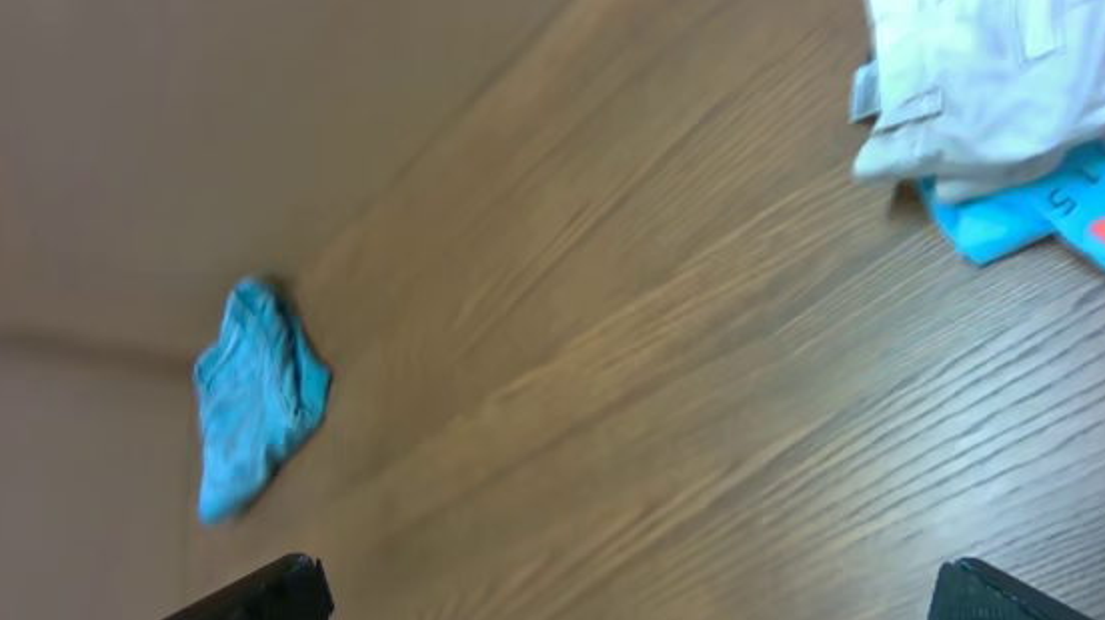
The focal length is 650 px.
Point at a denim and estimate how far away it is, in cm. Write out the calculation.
Position in the image: (263, 379)
Edge pixels: (259, 280), (265, 484)
Size in pixels = sqrt((265 - 259)**2 + (484 - 280)**2) = 204 px
Actual size ~ 27.8 cm
Depth = focal length * actual size / size in pixels = 650 * 27.8 / 204 = 88.6 cm
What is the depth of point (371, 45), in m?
0.693
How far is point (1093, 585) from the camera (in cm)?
32.2
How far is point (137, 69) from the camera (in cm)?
65.4
